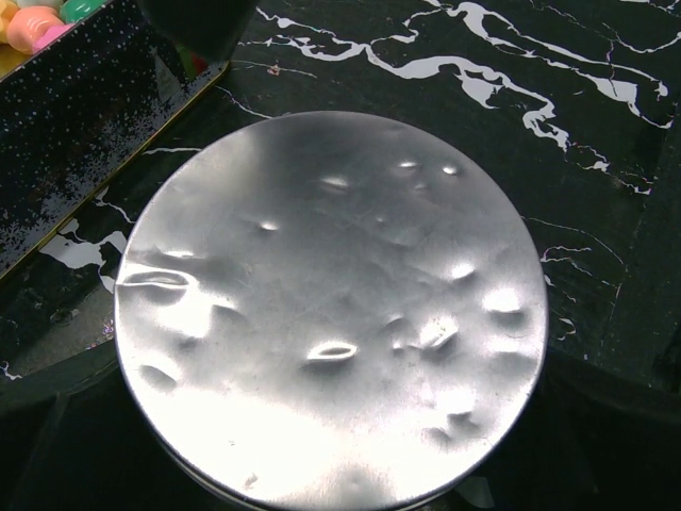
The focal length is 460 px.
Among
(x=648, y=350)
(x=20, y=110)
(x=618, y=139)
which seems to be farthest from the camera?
(x=618, y=139)

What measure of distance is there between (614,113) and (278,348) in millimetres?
191

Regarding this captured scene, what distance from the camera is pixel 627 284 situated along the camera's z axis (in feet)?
0.532

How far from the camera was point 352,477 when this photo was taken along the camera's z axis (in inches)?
2.76

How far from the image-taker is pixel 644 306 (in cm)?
16.0

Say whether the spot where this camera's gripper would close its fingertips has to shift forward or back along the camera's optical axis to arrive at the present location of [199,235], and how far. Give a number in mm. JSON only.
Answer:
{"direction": "back", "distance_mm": 60}

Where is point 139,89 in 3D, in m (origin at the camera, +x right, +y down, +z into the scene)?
(-0.073, -0.060, 0.167)

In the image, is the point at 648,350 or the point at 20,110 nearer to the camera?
the point at 20,110

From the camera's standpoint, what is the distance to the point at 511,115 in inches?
7.70

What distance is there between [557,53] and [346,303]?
19.3 cm

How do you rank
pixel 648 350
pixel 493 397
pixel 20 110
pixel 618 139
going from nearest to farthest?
pixel 493 397, pixel 20 110, pixel 648 350, pixel 618 139

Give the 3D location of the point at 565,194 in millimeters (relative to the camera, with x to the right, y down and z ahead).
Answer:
(87, -24, 178)

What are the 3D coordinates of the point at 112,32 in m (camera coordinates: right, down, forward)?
(-0.073, -0.071, 0.145)

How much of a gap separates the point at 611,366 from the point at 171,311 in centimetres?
14.0

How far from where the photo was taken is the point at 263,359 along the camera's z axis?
7.8 centimetres

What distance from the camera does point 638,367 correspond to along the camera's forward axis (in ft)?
0.499

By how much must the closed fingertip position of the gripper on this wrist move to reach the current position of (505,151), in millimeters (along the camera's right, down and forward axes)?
(70, -61, 38)

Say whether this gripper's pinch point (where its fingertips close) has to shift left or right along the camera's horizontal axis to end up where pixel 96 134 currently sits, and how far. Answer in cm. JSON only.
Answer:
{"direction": "left", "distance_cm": 8.2}

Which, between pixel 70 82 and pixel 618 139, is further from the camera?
pixel 618 139

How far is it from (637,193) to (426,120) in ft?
0.287

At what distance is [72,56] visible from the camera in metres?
0.138

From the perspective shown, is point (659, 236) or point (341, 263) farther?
point (659, 236)

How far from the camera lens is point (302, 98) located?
0.651ft

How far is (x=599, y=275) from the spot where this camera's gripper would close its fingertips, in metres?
0.097

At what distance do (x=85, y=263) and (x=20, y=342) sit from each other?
0.032m

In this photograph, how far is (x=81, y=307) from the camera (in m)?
0.155

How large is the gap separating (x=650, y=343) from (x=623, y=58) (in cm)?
13.6
